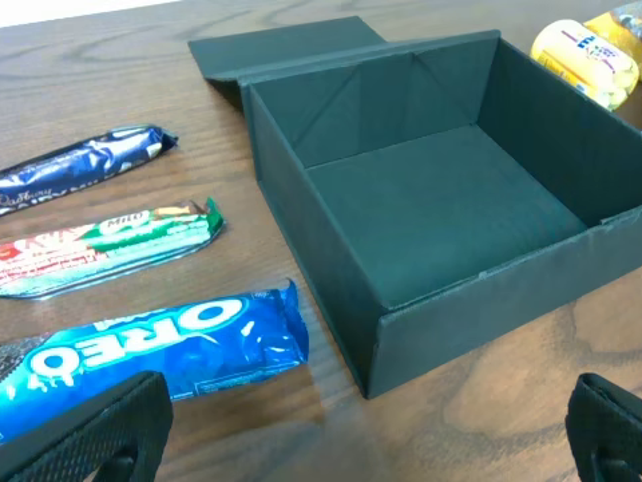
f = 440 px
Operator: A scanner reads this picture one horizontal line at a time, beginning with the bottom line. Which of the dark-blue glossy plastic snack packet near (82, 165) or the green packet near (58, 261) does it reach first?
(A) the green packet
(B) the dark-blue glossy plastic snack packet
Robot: (A)
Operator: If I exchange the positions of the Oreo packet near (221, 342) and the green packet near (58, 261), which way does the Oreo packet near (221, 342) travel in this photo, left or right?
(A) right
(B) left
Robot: (B)
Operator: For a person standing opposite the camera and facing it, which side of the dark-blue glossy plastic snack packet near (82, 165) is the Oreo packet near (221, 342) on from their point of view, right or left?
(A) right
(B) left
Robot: (B)
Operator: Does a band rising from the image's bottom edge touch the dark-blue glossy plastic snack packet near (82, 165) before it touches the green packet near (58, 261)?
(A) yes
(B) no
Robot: (B)
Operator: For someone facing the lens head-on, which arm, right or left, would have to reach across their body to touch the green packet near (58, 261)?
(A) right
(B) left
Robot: (B)
